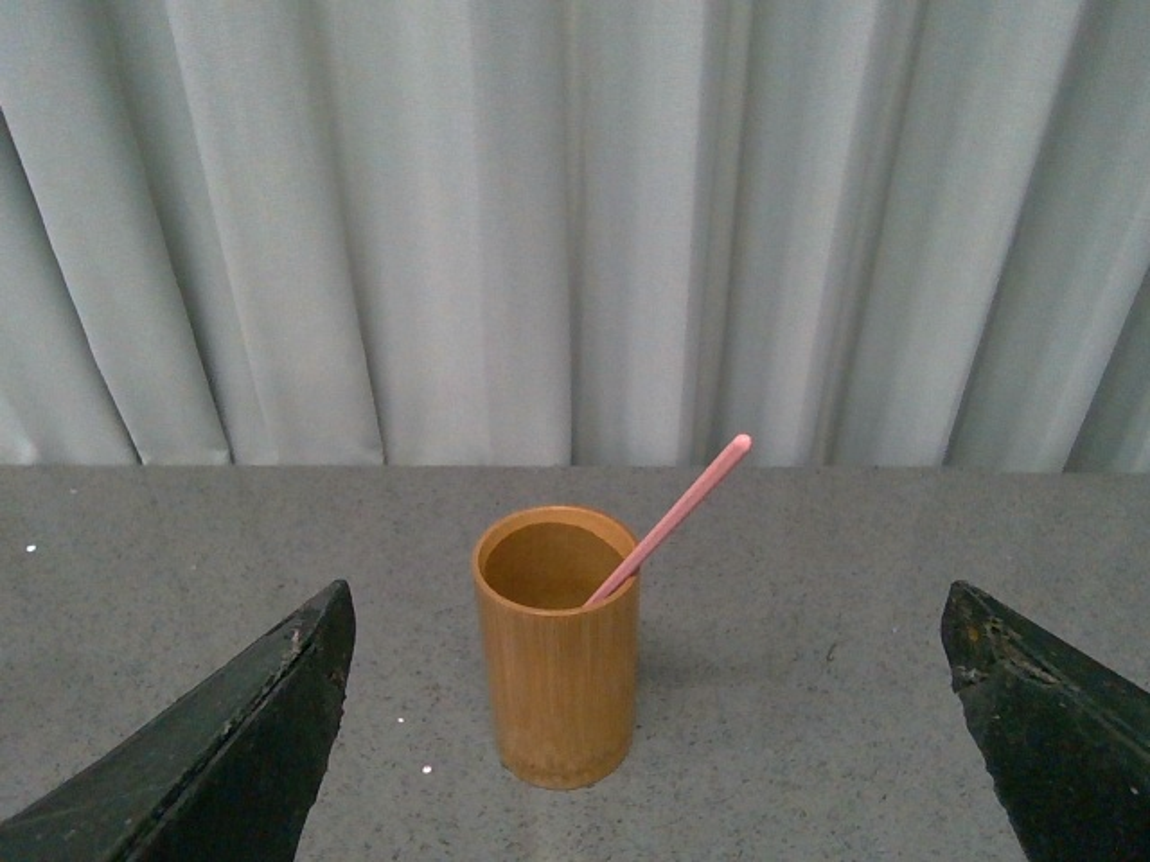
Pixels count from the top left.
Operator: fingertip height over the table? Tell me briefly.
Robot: The tips are 284mm up.
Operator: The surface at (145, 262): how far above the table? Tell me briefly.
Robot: It's 190mm up.
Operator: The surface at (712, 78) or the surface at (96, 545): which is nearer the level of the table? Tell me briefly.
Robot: It's the surface at (96, 545).
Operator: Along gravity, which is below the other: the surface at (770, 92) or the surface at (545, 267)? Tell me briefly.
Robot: The surface at (545, 267) is lower.
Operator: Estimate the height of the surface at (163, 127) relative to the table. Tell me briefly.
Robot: Its height is 283mm.
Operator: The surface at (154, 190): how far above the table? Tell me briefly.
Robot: It's 238mm up.
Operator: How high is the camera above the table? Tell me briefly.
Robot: The camera is at 354mm.
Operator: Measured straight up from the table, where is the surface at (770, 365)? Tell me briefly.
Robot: Its height is 83mm.
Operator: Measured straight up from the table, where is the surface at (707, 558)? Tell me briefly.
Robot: Its height is 0mm.
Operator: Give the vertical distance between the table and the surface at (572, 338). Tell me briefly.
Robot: It's 110mm up.
